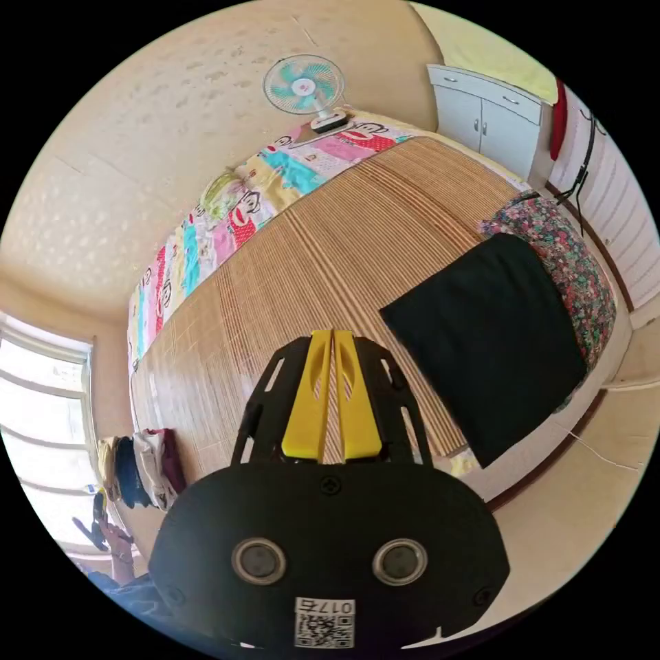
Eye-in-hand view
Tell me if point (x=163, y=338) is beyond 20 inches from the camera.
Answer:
yep
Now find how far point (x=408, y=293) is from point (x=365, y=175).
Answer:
approximately 17.5 inches
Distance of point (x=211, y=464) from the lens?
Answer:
approximately 20.3 inches
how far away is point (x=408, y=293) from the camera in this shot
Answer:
approximately 14.0 inches
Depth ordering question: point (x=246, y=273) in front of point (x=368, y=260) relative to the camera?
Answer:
nope
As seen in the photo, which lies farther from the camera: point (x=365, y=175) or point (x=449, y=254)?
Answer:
point (x=365, y=175)
